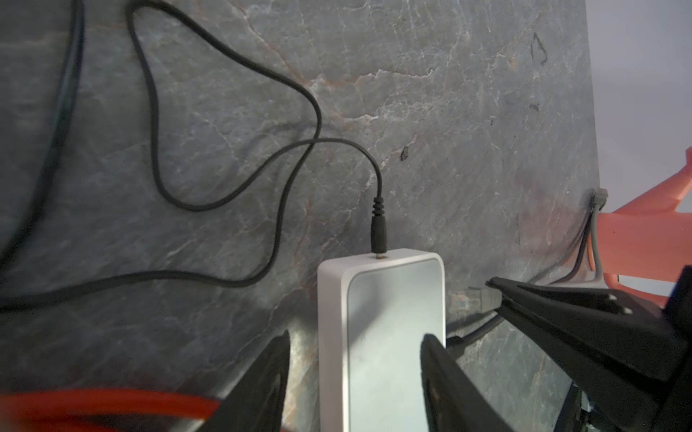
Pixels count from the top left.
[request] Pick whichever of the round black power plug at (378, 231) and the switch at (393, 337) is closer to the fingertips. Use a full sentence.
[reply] Of the two candidates, the round black power plug at (378, 231) and the switch at (393, 337), the one nearest the TCP is the switch.
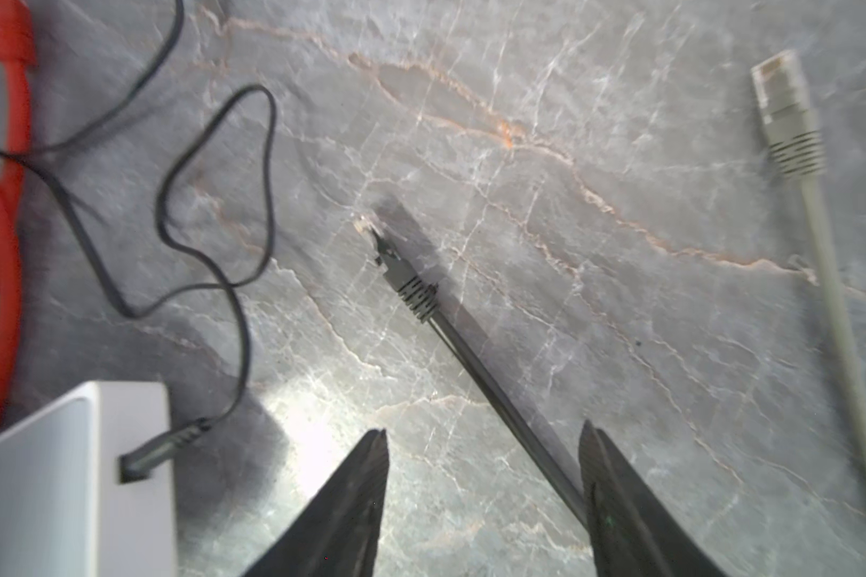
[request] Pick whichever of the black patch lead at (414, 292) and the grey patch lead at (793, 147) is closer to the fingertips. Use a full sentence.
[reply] Of the two candidates, the black patch lead at (414, 292) and the grey patch lead at (793, 147), the one nearest the TCP is the black patch lead.
